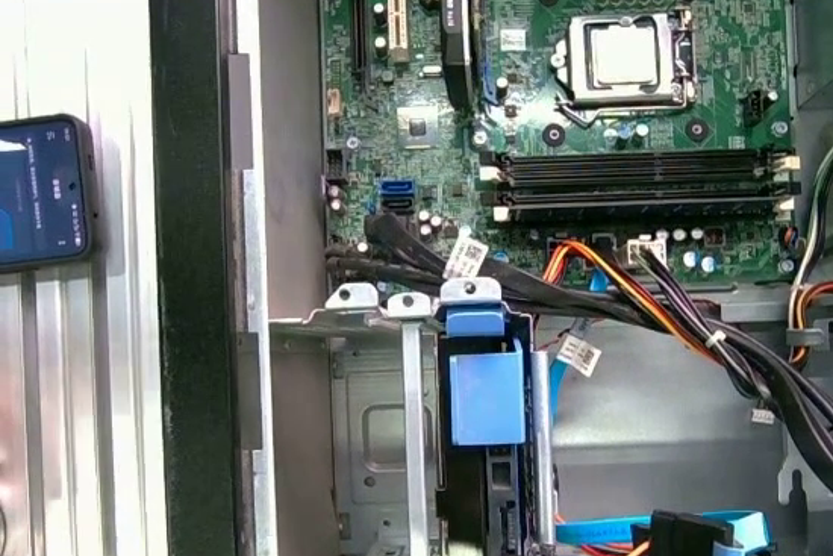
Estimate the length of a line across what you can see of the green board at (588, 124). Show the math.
True span ~ 24.2 cm
Edge pixels: (326, 124), (789, 124)
Span in pixels = 789 - 326 = 463 px
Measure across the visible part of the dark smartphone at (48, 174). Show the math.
True span ~ 7.9 cm
Edge pixels: (48, 117), (48, 264)
Span in pixels = 264 - 117 = 147 px
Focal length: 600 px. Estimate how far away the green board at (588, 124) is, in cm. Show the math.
Depth = focal length * true span / span in pixels = 600 * 24.2 / 463 = 31.4 cm
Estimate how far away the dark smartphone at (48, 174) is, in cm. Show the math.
Depth = focal length * true span / span in pixels = 600 * 7.9 / 147 = 32.2 cm
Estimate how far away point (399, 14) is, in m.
0.300
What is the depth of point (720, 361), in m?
0.259
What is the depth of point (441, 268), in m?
0.250
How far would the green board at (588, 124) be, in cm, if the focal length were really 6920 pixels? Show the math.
Depth = focal length * true span / span in pixels = 6920 * 24.2 / 463 = 361.7 cm
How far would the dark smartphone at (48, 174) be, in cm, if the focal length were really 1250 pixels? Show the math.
Depth = focal length * true span / span in pixels = 1250 * 7.9 / 147 = 67.2 cm
